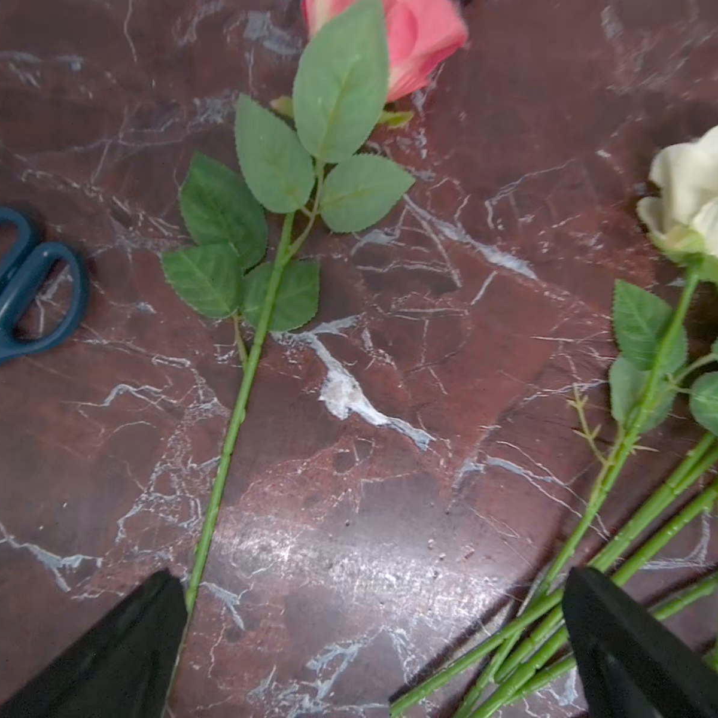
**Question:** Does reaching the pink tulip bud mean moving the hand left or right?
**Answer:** Right.

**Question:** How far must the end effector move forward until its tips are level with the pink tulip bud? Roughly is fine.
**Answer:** 15 cm.

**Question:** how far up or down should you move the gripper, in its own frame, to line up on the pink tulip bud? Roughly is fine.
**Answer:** Up 13 cm.

